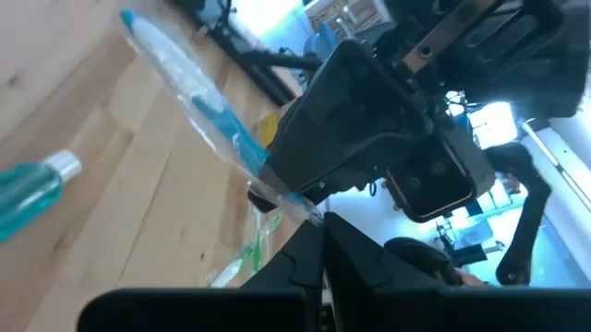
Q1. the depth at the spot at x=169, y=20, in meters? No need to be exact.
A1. 0.46

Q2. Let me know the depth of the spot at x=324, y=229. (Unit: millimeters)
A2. 90

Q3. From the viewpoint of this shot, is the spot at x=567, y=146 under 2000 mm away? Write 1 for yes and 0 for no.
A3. 0

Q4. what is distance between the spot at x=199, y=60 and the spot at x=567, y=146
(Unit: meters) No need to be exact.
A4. 5.52

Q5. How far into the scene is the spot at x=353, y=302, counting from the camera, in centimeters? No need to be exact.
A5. 7

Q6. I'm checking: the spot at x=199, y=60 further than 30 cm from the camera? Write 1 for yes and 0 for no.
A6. 1

